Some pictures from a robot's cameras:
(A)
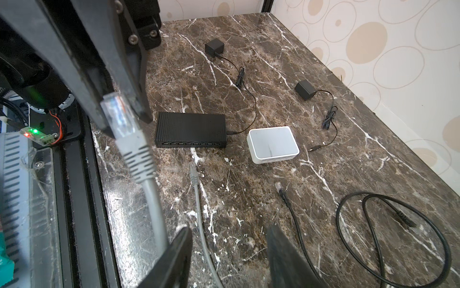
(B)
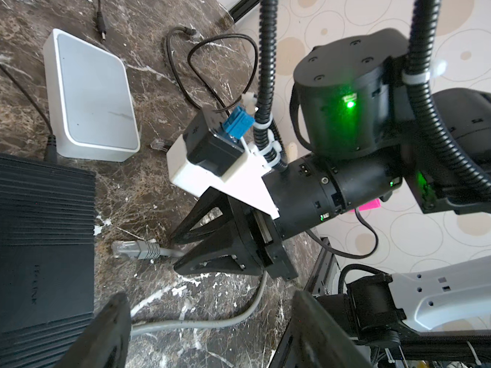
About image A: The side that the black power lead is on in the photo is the right.
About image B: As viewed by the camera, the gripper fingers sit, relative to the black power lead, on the right.
